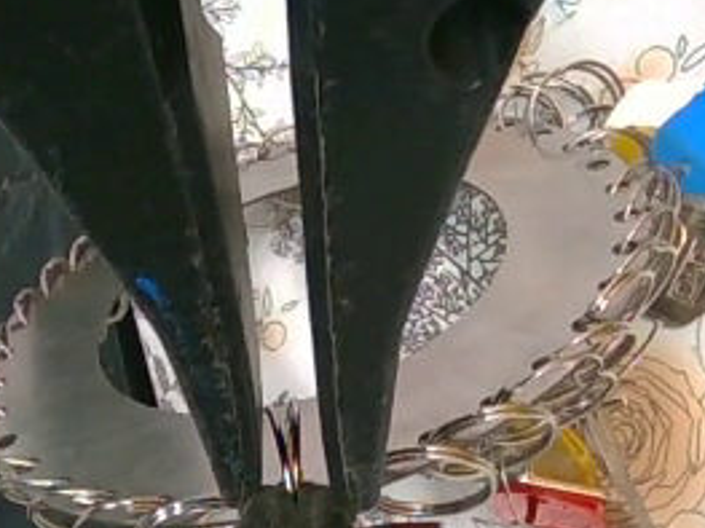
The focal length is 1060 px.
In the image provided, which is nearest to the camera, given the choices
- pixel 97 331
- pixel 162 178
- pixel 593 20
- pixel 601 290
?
pixel 162 178

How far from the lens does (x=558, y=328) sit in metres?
0.172

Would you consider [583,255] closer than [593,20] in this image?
Yes

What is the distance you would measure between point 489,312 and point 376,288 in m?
0.075

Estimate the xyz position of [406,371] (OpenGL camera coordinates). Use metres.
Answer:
(0.009, -0.018, -0.176)

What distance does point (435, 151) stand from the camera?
3.73 inches

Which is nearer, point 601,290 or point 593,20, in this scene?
point 601,290

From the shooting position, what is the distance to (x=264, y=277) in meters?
0.276

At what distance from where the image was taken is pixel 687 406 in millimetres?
223

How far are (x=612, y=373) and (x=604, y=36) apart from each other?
0.370 ft

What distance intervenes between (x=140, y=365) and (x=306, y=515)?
0.517 feet

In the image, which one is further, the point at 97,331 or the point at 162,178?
the point at 97,331

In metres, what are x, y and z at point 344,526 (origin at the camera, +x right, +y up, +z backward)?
(-0.001, -0.031, -0.122)

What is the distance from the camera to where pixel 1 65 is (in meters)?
0.082

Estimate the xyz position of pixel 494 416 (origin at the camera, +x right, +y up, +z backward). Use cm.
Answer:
(2.2, -2.3, -16.1)

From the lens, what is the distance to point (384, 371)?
0.119m

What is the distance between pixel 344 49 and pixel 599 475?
16.0 centimetres

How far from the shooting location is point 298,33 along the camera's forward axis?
0.087 metres

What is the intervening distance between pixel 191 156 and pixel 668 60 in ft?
0.585

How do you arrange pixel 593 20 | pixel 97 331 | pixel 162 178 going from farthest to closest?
pixel 593 20 → pixel 97 331 → pixel 162 178

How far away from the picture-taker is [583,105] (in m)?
0.252

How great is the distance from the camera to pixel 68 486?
17.5 cm

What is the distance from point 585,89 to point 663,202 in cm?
7.1
